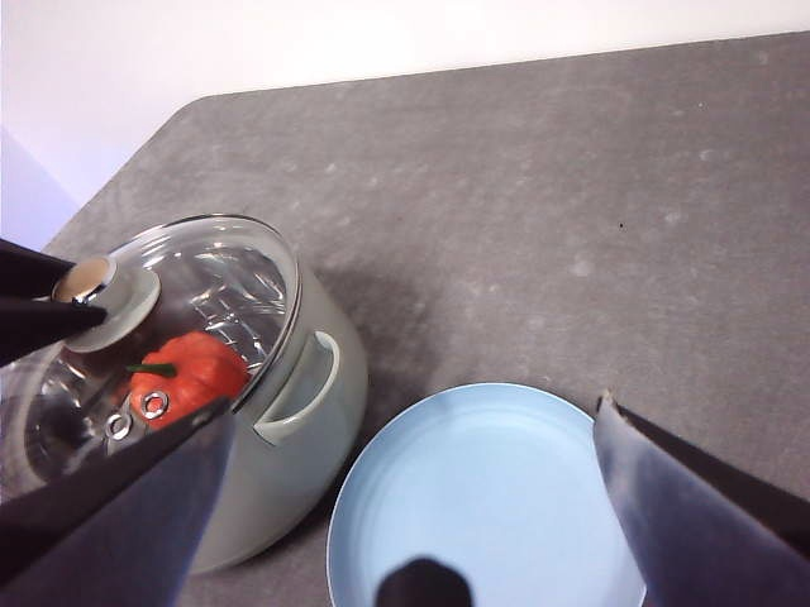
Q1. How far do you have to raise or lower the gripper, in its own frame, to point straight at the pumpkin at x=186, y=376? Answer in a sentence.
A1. You'd move 0.12 m down.

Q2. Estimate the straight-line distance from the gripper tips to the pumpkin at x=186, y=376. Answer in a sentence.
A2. It measures 0.31 m.

